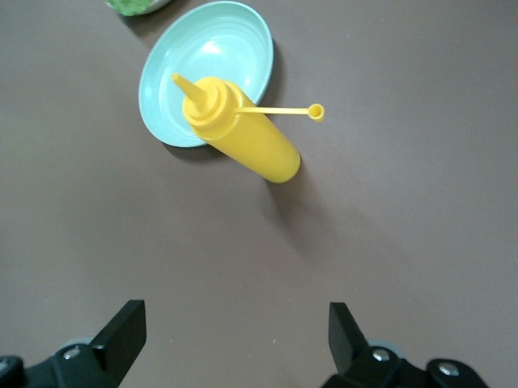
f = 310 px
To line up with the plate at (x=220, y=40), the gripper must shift left.
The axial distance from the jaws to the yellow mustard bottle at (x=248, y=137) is 8.8 cm.
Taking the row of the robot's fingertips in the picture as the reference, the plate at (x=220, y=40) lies above it.
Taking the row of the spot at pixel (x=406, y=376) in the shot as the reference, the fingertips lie above it.
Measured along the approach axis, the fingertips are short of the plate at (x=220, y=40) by 27.8 cm.
